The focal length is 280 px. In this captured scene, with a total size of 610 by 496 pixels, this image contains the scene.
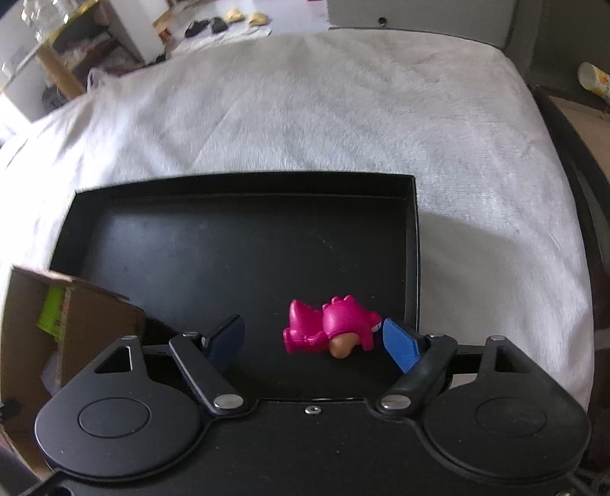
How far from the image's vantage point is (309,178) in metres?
0.23

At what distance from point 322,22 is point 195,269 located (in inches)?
66.53

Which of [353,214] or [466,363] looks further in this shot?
[353,214]

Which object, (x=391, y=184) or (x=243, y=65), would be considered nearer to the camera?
(x=391, y=184)

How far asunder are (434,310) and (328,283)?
8.5cm

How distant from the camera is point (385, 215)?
0.23 metres

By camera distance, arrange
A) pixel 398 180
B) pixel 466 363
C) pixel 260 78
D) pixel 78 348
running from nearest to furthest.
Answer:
1. pixel 466 363
2. pixel 78 348
3. pixel 398 180
4. pixel 260 78

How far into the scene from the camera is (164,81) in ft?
1.31

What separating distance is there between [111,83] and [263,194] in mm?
609

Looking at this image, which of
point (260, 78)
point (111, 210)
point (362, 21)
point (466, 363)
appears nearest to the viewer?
point (466, 363)

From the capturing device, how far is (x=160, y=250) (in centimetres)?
25.3

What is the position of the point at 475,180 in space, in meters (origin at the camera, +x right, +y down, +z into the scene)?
(0.158, -0.070, 0.235)

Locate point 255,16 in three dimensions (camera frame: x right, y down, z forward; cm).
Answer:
(-34.5, -143.0, 125.7)

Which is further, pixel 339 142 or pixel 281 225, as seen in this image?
pixel 339 142

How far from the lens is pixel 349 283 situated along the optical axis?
217 millimetres

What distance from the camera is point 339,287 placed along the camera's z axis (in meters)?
0.22

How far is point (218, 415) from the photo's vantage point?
0.05 metres

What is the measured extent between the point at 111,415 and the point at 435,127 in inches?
13.12

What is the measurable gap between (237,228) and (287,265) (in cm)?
6.0

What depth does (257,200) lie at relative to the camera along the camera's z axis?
0.25 metres

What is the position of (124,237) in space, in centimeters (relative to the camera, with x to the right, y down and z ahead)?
(-21.1, -1.8, 26.8)

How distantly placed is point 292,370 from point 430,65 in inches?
15.99

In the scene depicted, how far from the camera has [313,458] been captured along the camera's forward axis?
0.04 meters
